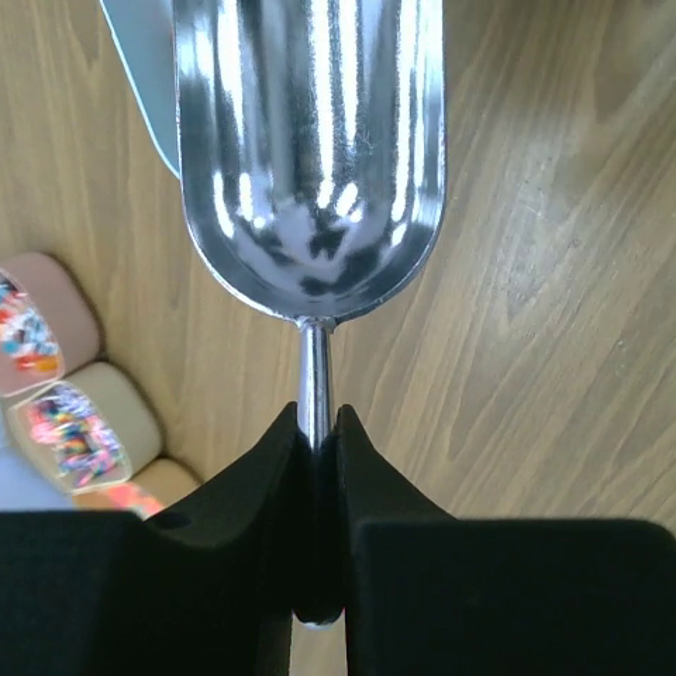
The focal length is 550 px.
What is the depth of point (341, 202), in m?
0.12
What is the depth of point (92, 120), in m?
0.35
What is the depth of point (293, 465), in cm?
10.4
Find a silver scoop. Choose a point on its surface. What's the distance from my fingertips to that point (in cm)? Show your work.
Where the fingertips would meet: at (319, 414), depth ≈ 14.9 cm
Silver scoop: at (313, 102), depth ≈ 11.3 cm
Forward = object depth − fingertip depth = 11.3 − 14.9 = -3.6 cm
Right of the fingertips ≈ 0.0 cm
Down from the fingertips ≈ -6.8 cm
Total distance = √(forward² + right² + down²) = √((-3.6)² + 0.0² + (-6.8)²) = 7.7 cm
